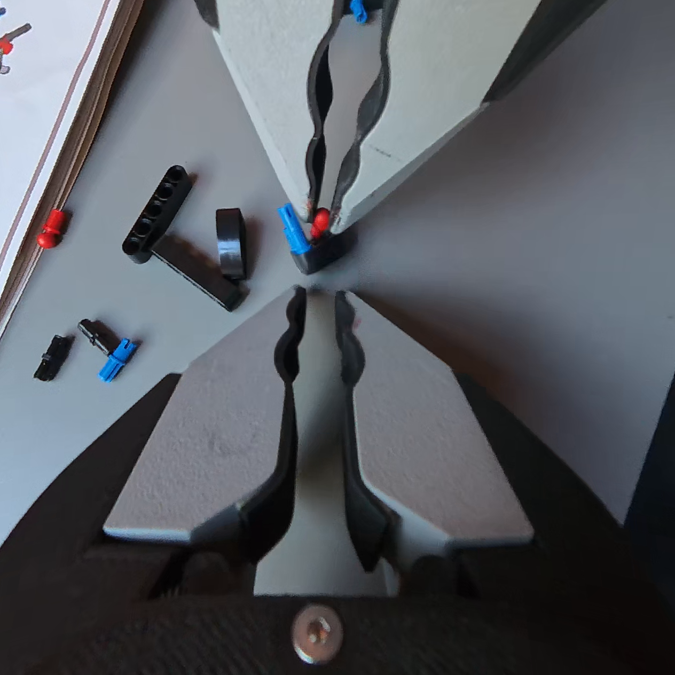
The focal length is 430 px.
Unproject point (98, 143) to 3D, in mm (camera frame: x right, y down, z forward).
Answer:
(-96, -78, 168)

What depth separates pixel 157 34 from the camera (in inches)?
7.11

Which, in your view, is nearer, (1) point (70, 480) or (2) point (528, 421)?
(1) point (70, 480)

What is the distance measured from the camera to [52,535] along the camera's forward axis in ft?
0.205

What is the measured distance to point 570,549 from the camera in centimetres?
6.4

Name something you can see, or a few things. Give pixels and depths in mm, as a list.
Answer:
- small black connector (323, 256): 153 mm
- grey table (531, 264): 163 mm
- blue pin (290, 230): 147 mm
- loose red pin (52, 228): 155 mm
- black pin (52, 356): 143 mm

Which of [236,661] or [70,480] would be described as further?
[70,480]

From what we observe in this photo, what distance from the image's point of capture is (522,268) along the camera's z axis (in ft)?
0.532

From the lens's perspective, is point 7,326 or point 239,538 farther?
point 7,326

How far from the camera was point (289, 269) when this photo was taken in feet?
0.521

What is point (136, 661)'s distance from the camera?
4.7cm

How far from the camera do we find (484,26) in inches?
3.17

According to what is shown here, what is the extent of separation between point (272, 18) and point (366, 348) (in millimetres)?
71

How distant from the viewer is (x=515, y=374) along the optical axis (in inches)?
6.03

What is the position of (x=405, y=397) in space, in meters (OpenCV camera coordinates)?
(0.014, 0.012, 0.090)

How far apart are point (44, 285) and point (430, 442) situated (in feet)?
0.493

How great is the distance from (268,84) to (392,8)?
0.103 feet

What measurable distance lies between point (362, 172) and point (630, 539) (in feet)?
0.885
